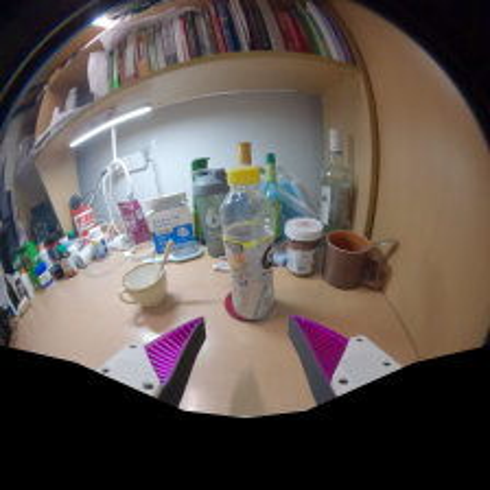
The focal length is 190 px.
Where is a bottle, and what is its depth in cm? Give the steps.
Position in the image: (248, 228)
Edges: (224, 242), (272, 242)
Apparent span = 272 − 224 = 48 px
Physical span ≈ 6.4 cm
Depth = focal length × physical span / apparent span = 190 × 6.4 / 48 = 25.3 cm
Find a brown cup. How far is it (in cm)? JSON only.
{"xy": [346, 265], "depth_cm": 33.7}
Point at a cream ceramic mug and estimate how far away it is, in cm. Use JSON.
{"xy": [145, 278], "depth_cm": 37.0}
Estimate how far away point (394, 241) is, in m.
0.293
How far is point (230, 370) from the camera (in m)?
0.229
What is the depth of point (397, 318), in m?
0.259
